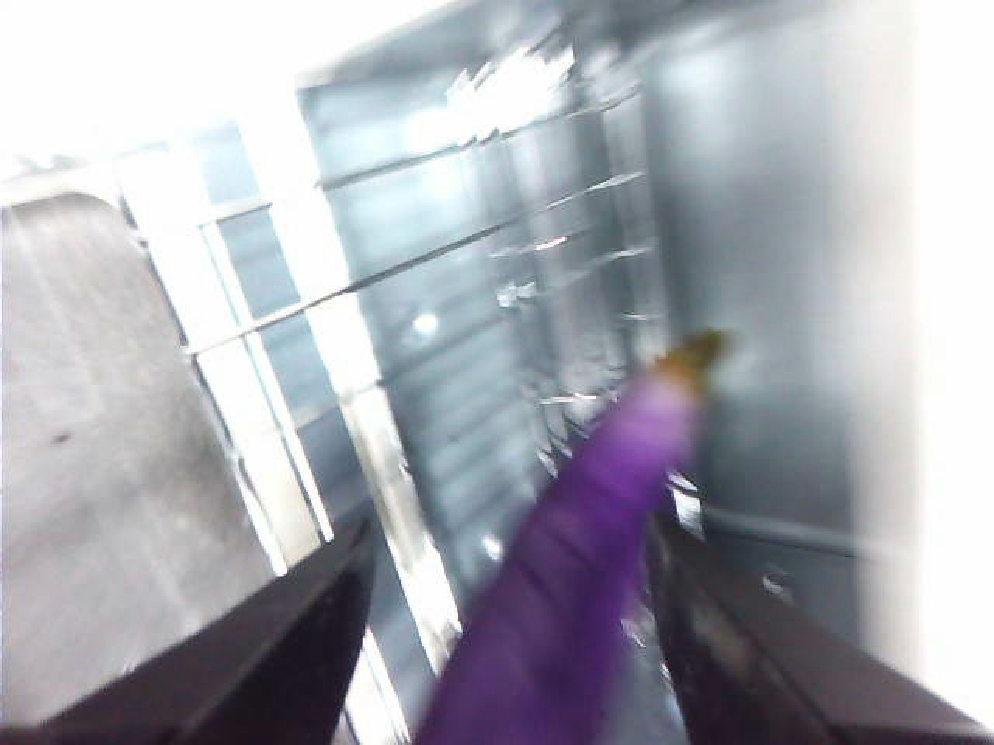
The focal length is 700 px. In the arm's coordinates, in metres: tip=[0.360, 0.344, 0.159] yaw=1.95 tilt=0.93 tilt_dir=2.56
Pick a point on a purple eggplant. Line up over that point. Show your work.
Purple eggplant: pixel (583, 596)
Where the gripper would land: (186, 496)
Offset right in the image ~ 0.056 m
Offset up in the image ~ -0.021 m
Image right, in the arm's axes = (cos(yaw), sin(yaw)) = (cos(1.95), sin(1.95)) = (-0.370, 0.929)
Image up, in the arm's axes = (-sin(yaw), cos(yaw)) = (-0.929, -0.370)
Move = offset right * image right + offset up * image up = 0.056 * (-0.370, 0.929) + (-0.021) * (-0.929, -0.370) = (-0.001, 0.060) m
Goal = tip + move = (0.360, 0.344) + (-0.001, 0.060) = (0.359, 0.404) m
Length of the move = sqrt((-0.001)**2 + 0.060**2) = 0.060 m
Lined up to begin with (within 0.02 m)? 0.060 >= 0.02, so no
